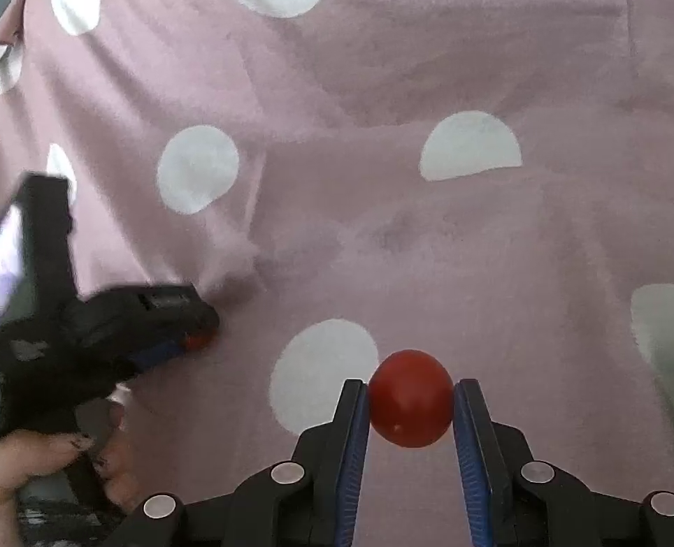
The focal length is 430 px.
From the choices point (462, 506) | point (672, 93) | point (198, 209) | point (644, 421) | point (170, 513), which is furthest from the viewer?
point (198, 209)

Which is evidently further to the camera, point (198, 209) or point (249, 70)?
point (198, 209)

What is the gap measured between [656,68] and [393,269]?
21.7 centimetres

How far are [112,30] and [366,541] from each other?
377 millimetres

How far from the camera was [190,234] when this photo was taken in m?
0.293

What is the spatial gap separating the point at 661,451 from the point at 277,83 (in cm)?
29.2

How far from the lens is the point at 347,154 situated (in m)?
0.292

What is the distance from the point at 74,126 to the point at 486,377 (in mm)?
360

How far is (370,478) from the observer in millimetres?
185

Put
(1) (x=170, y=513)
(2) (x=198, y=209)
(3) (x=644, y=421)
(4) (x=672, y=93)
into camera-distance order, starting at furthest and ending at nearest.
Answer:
1. (2) (x=198, y=209)
2. (4) (x=672, y=93)
3. (3) (x=644, y=421)
4. (1) (x=170, y=513)

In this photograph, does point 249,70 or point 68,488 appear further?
point 249,70

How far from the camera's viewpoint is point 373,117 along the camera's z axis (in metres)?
0.277

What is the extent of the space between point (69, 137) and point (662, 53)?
447mm

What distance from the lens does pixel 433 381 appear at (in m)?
0.116

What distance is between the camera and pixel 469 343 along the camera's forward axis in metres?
0.202

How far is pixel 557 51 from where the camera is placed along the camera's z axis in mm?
213

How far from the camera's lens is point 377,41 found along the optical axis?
0.771 feet

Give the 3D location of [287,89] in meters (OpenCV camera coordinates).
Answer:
(-0.037, -0.124, 0.273)

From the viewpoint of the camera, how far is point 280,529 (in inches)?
2.64

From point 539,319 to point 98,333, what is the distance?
193mm

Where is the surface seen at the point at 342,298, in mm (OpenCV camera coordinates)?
(3, 15, 256)

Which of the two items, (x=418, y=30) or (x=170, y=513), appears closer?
(x=170, y=513)

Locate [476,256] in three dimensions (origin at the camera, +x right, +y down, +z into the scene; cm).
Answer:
(7.4, -0.9, 22.0)
